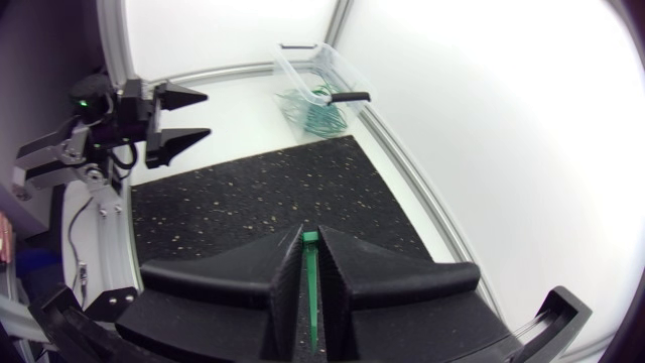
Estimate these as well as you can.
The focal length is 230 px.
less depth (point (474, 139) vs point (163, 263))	point (163, 263)
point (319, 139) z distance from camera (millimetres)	605
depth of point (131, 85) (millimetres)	221
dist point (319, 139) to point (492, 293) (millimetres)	658
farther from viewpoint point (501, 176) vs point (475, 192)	point (475, 192)
